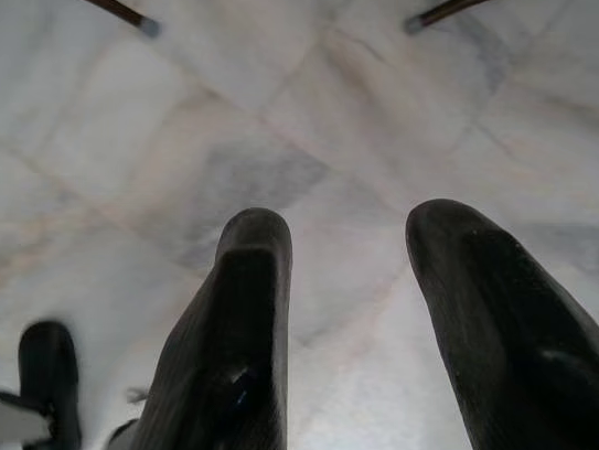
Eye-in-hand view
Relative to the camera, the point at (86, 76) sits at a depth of 68.6 cm.
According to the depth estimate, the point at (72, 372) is 60.0 cm from the camera.
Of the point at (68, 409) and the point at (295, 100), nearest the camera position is the point at (68, 409).
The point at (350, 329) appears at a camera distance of 63.5 cm.
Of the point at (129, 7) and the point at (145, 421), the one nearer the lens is the point at (145, 421).
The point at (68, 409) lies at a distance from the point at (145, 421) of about 62.3 cm.
